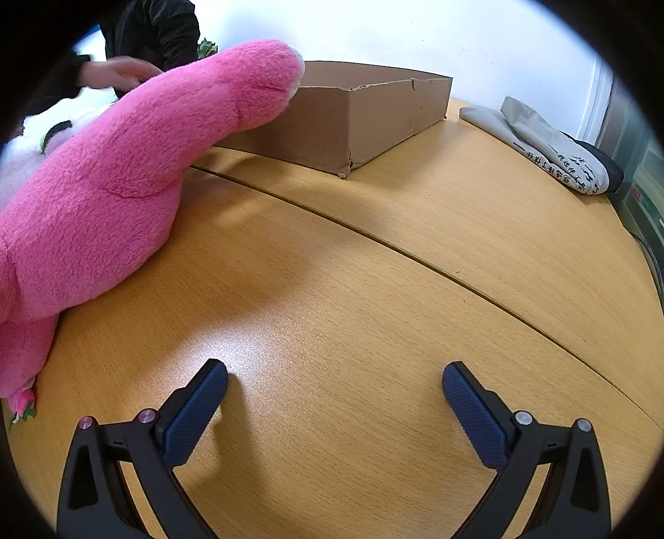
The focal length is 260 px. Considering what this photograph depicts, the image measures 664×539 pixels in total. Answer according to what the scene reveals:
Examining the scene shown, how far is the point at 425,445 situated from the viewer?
0.091 m

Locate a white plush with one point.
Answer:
(50, 137)

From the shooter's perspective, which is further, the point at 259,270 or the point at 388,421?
the point at 259,270

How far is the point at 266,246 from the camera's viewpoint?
0.525ft

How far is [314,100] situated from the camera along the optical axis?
0.159 metres

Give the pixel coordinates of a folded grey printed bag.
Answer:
(552, 145)

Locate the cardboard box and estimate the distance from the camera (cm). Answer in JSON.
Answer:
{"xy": [356, 120], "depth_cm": 16.9}

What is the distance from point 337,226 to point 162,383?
14.7cm

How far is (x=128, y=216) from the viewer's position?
4.43 inches

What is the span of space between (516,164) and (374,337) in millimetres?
363

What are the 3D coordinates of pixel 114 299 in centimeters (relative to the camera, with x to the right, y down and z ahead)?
(-15.7, 1.0, 13.4)

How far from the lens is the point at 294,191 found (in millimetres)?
198

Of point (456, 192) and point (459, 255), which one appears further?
point (456, 192)

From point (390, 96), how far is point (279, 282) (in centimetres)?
20.1

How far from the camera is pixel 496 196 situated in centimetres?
20.9

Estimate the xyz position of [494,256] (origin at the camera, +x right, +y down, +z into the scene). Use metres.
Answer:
(0.119, -0.021, 0.158)

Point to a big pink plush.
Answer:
(124, 174)

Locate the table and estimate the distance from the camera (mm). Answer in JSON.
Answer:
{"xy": [415, 290], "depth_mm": 141}

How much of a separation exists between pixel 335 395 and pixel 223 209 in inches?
6.42

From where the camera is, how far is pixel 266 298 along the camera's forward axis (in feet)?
0.449

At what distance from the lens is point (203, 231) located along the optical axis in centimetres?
17.1

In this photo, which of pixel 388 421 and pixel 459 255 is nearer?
pixel 388 421
